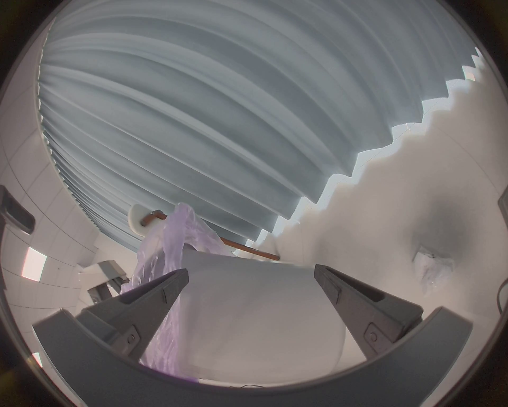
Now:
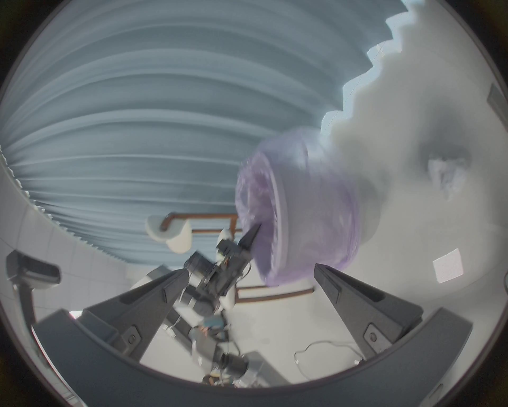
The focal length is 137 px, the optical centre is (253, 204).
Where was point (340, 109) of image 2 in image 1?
[349, 174]
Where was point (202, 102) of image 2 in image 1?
[225, 124]
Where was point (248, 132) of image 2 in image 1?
[256, 166]
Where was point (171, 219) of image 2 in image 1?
[154, 217]
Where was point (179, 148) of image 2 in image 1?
[188, 155]
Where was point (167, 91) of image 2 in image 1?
[198, 99]
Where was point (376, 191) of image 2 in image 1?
[355, 264]
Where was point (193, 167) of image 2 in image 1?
[195, 176]
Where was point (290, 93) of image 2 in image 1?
[308, 145]
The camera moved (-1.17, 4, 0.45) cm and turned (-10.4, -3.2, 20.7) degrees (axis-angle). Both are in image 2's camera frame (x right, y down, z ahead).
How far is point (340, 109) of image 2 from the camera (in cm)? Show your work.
Same point in image 1: (349, 174)
Lens distortion: too large to triangulate
Estimated depth ≈ 43.7 cm
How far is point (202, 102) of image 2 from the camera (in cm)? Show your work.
Same point in image 1: (225, 124)
Lens distortion: too large to triangulate
Estimated depth ≈ 39.7 cm
